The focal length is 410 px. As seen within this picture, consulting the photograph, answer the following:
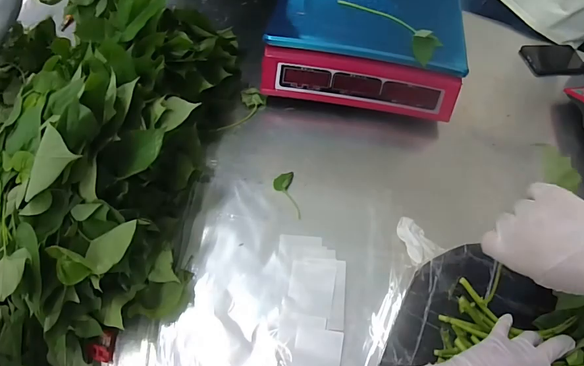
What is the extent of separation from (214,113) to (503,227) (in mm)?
441

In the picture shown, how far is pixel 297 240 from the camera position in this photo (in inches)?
20.06

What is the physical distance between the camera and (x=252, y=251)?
504 mm

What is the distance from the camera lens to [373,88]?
0.57 meters

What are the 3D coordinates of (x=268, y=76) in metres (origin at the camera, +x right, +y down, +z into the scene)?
(-0.040, -0.153, 0.579)

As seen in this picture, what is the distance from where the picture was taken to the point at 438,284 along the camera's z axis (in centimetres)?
37.0

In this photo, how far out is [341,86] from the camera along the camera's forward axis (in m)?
0.57

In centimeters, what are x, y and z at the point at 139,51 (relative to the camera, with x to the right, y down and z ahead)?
(-20.6, -16.5, 47.6)

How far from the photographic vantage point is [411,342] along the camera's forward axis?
34.7cm

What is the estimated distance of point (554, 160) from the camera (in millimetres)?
297

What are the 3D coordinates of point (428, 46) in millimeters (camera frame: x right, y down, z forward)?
(182, -198, 530)

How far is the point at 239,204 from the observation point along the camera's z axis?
53.7 centimetres

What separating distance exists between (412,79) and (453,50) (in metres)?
0.08

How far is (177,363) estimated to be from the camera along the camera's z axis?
427mm
